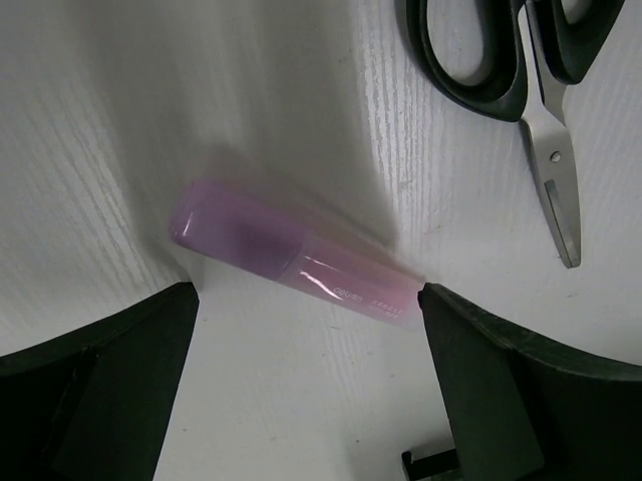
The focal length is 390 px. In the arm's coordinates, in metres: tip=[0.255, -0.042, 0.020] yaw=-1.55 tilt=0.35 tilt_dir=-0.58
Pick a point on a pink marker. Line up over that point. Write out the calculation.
Pink marker: at (222, 224)
Where the gripper would land: (308, 288)
Gap right in the picture ≈ -0.026 m
Gap up in the picture ≈ 0.035 m
Picture right, in the arm's axes = (cos(yaw), sin(yaw)) = (cos(-1.55), sin(-1.55)) = (0.021, -1.000)
Picture up, in the arm's axes = (-sin(yaw), cos(yaw)) = (1.000, 0.021)
Move = gap right × picture right + gap up × picture up = -0.026 × (0.021, -1.000) + 0.035 × (1.000, 0.021) = (0.034, 0.027) m
Target = tip + move = (0.255, -0.042) + (0.034, 0.027) = (0.289, -0.015) m
Distance to move = √(0.034² + 0.027²) = 0.043 m
Lined up already (within 0.02 m)? 0.043 ≥ 0.02, so no
